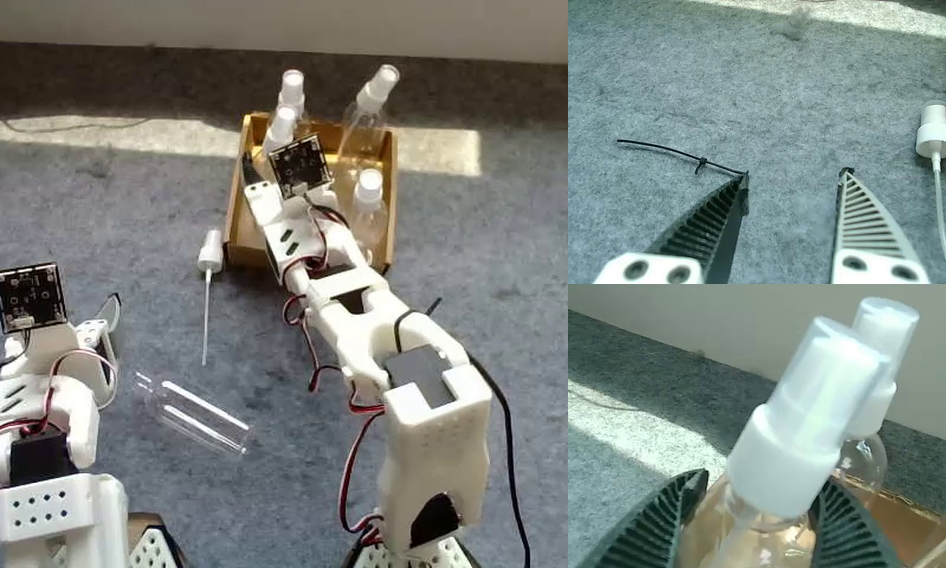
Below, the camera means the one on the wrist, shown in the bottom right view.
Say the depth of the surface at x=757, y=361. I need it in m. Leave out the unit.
0.334

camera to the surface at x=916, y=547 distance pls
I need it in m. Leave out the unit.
0.190

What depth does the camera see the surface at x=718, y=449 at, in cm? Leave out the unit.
25.4

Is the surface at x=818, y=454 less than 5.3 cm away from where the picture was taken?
no

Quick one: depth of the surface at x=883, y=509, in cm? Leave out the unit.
19.0

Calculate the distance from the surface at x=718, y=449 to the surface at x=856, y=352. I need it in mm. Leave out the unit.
182

